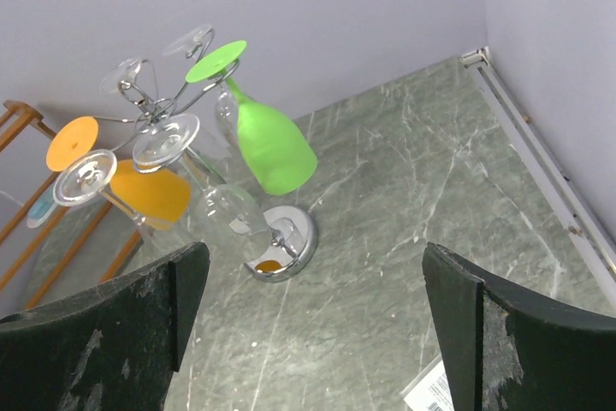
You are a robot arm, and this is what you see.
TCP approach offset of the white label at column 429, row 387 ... 0.039 m
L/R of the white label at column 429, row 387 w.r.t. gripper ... right
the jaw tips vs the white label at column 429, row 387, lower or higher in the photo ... higher
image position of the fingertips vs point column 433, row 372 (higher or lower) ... higher
